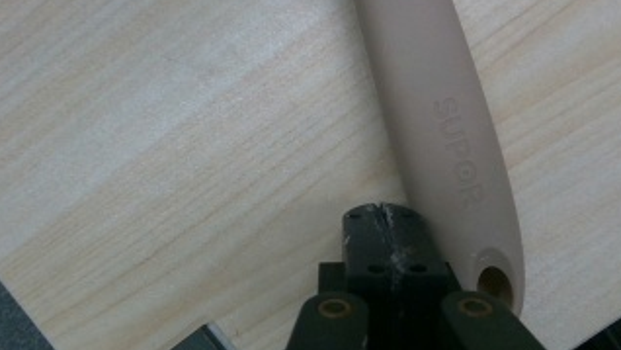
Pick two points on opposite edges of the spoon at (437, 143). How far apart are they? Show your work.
True size ≈ 3.0 cm
Endpoints: (396, 155), (492, 128)
Size in the image = √((492 − 396)² + (155 − 128)²) = 100 px
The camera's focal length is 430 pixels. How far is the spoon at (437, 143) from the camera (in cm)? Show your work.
Distance from the camera = focal length × true size / size in the image = 430 × 3.0 / 100 = 12.9 cm
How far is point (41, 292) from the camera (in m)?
0.15
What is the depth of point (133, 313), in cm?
15.2
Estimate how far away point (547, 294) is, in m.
0.16
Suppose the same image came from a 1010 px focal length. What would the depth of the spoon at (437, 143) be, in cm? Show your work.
Distance from the camera = focal length × true size / size in the image = 1010 × 3.0 / 100 = 30.3 cm
